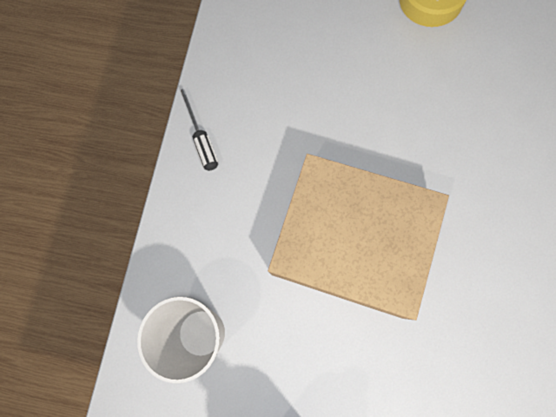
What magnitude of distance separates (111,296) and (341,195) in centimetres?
106.7

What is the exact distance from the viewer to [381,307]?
0.47 metres

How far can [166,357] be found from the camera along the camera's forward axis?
479 mm

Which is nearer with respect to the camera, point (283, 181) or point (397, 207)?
point (397, 207)

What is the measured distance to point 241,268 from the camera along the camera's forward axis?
1.820 ft

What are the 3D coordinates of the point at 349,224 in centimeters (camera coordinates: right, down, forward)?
(7.9, 1.8, 48.5)

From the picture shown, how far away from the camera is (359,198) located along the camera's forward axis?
0.49 metres

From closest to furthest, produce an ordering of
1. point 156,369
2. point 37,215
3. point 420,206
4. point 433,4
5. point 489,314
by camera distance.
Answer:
point 156,369 → point 420,206 → point 489,314 → point 433,4 → point 37,215

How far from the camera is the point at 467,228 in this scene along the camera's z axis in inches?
21.61

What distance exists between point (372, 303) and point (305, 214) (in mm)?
119

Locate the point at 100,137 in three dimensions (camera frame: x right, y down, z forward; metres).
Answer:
(-0.586, -0.234, 1.461)

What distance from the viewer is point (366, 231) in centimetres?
48.3

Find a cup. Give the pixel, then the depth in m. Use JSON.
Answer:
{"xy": [180, 340], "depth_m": 0.535}

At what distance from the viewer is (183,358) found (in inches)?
19.91

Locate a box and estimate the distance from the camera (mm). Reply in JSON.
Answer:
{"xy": [360, 236], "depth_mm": 482}

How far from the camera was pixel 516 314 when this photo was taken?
0.52 metres

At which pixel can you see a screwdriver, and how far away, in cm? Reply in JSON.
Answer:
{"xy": [201, 141], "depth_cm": 57.3}

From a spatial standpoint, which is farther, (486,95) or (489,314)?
(486,95)

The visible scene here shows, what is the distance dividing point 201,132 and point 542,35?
47.8 cm

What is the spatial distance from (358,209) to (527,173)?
24.2cm
